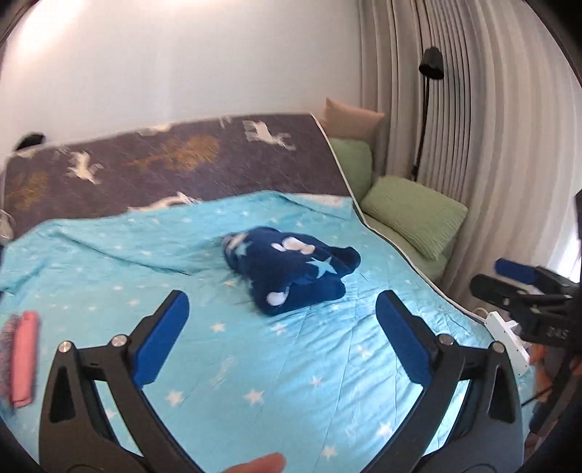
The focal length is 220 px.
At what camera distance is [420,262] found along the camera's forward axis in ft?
2.499

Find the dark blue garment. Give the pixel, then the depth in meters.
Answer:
(291,276), 0.350 meters

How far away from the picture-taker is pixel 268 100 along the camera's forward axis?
3.713 feet

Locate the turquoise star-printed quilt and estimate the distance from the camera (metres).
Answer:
[254,364], 0.299 metres

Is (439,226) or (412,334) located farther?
(439,226)

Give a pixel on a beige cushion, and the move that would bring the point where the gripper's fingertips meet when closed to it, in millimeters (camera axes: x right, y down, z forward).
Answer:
(349, 116), offset (376, -666, 959)

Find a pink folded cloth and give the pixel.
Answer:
[26,360]

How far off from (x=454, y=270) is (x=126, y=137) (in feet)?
6.130

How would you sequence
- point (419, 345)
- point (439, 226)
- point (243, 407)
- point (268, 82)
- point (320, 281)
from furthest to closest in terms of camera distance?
point (268, 82) > point (439, 226) > point (320, 281) > point (243, 407) > point (419, 345)

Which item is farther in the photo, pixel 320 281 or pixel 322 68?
pixel 322 68

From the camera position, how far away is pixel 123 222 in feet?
2.169

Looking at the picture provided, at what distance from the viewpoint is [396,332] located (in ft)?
0.273

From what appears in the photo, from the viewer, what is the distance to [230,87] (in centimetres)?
103.0

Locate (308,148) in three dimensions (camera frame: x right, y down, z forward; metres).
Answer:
(0.133, -0.405, 1.063)

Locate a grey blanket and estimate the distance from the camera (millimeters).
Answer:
(174, 159), 881 millimeters

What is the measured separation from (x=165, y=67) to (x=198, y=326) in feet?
4.089

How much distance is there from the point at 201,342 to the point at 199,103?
114.3 centimetres

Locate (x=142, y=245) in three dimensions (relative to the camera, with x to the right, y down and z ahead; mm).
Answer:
(-446, 48, 623)

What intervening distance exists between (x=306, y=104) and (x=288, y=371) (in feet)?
4.434

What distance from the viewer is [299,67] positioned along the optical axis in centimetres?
110.0

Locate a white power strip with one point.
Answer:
[509, 338]

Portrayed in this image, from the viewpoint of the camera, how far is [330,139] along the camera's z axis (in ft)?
3.731

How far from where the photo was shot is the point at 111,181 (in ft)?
2.505
